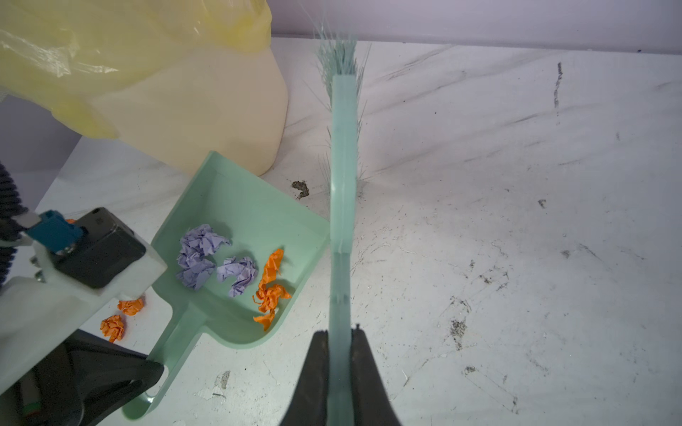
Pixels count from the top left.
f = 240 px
From the lens, pixel (x=190, y=306) is about 21.3 cm away.
From the lens, pixel (x=333, y=408) is about 7.1 cm away.
From the lens, pixel (x=306, y=318) is about 29.4 cm away.
From the lens, pixel (x=161, y=191) is about 40.9 cm away.
From the lens, pixel (x=218, y=376) is about 29.4 cm away.
From the lens, pixel (x=481, y=254) is about 27.6 cm away.
A string stretched from pixel (x=514, y=165) to pixel (x=481, y=254) would measure 11.6 cm.
The range from the camera to pixel (x=514, y=165) is 29.9 cm.
